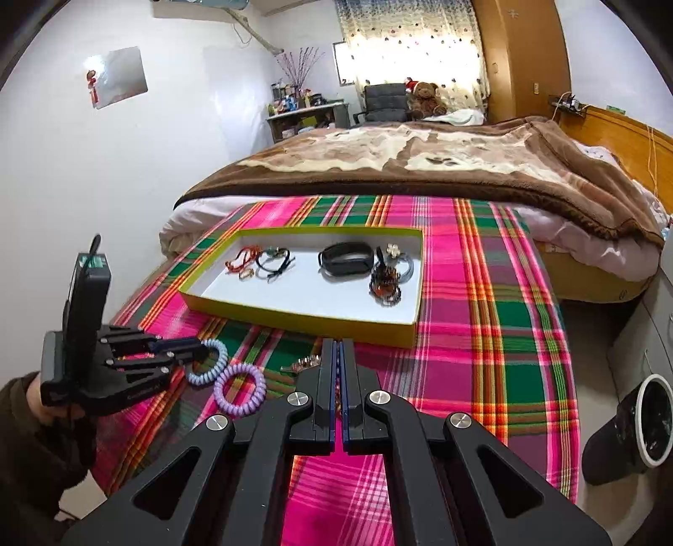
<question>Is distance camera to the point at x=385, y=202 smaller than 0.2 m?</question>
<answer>no</answer>
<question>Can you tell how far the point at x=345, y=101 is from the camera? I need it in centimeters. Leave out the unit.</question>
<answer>222.9</answer>
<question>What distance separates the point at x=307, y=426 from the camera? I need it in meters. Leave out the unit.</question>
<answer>0.069</answer>
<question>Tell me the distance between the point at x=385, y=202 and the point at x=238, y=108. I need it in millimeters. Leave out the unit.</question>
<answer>2147</answer>
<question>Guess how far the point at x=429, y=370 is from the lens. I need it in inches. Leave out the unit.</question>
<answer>7.6</answer>
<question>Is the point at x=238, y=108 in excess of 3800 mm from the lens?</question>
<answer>no</answer>
